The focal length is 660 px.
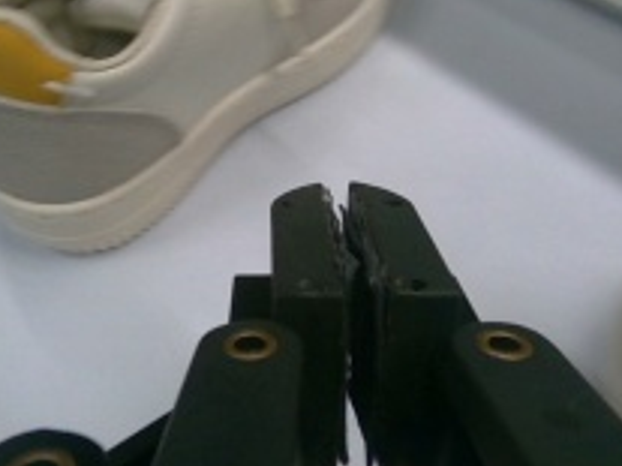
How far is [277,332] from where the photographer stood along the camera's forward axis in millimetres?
73

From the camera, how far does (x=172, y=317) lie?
0.177 m

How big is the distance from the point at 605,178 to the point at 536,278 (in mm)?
42

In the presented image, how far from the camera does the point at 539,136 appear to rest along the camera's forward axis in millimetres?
205

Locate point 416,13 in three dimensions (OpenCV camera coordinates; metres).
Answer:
(0.039, -0.083, 0.243)

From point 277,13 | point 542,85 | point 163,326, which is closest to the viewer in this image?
point 163,326

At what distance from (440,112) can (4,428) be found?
0.514ft

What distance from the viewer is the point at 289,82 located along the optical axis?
0.213 m

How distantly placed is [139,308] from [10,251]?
48 millimetres

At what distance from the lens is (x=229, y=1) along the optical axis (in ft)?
0.597

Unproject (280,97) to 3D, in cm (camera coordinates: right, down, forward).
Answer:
(-1.0, -4.5, 21.6)

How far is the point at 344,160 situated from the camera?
0.205m

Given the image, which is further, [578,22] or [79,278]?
[578,22]

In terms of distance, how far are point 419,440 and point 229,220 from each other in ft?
0.408

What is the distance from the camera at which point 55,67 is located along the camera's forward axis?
0.514 ft

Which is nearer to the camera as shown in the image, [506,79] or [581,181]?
[581,181]

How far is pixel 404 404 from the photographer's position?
0.255ft

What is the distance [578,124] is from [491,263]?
6.1 cm

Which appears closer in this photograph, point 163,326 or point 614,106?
point 163,326

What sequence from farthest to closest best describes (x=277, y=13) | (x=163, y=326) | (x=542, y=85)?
(x=542, y=85), (x=277, y=13), (x=163, y=326)

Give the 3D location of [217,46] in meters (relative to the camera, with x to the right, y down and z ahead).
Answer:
(-0.027, -0.054, 0.184)

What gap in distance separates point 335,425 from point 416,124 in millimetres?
148

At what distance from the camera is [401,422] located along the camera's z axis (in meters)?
0.078
